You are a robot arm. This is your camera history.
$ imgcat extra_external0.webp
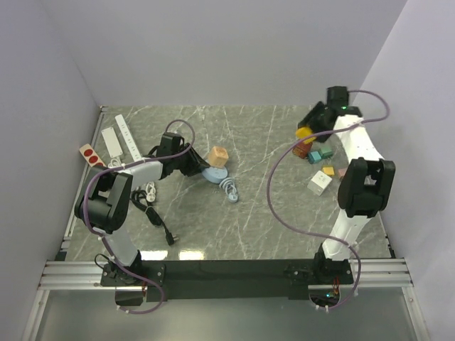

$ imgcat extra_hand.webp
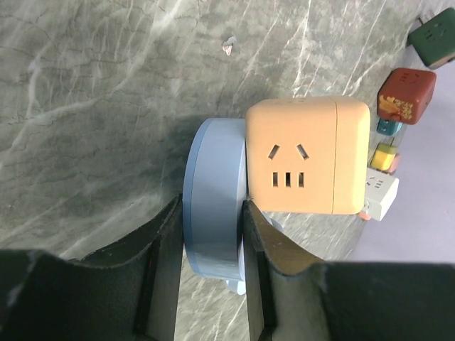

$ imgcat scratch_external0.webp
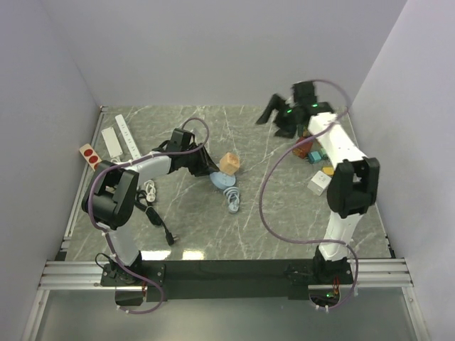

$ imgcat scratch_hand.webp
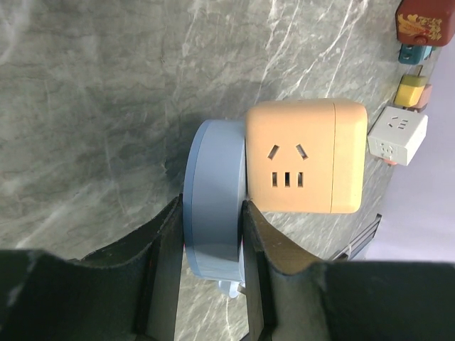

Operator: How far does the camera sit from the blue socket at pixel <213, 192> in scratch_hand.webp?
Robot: 13.2 cm
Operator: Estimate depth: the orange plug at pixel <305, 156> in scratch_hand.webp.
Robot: 13.4 cm
